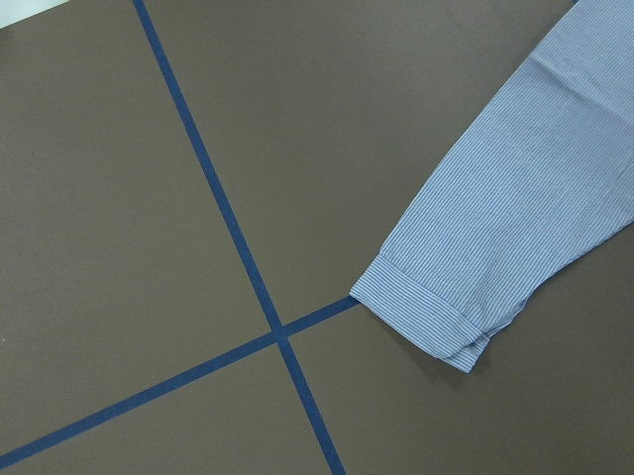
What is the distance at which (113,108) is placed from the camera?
17.41 inches

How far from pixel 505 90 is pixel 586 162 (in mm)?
99

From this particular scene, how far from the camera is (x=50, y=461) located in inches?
14.59

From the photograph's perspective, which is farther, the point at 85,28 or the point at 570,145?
the point at 85,28

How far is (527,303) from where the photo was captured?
390 millimetres

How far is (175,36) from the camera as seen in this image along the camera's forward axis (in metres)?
0.459

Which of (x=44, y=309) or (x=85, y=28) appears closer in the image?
(x=44, y=309)

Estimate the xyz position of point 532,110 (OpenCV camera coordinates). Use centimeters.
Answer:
(20.0, -12.1, 42.8)

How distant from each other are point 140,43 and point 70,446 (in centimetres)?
37.5

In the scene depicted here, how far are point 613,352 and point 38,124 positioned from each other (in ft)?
1.819

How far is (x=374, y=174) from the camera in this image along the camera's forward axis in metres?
0.420

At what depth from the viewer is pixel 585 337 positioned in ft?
1.251

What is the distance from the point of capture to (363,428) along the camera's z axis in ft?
1.213

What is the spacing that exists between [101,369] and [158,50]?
12.01 inches

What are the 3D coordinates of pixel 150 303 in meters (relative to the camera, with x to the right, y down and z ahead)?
(-0.144, 0.055, 0.398)

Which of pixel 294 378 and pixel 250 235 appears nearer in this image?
pixel 294 378

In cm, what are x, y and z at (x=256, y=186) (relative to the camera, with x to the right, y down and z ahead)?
(-5.6, -4.9, 42.0)

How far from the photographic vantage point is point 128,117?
440mm

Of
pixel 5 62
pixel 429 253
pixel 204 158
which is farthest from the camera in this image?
pixel 5 62

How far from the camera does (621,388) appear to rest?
1.217 ft

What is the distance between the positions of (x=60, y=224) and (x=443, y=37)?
402 millimetres

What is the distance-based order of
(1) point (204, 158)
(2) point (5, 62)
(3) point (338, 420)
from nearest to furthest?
(3) point (338, 420)
(1) point (204, 158)
(2) point (5, 62)

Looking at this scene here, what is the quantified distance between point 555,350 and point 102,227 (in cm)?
40.5
